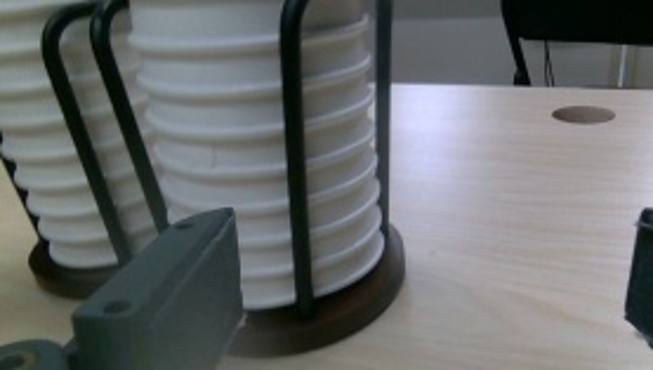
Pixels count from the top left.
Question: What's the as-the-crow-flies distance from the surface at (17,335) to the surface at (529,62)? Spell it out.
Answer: sixty-one inches

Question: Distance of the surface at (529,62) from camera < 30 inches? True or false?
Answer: false

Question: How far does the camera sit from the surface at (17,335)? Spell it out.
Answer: nine inches

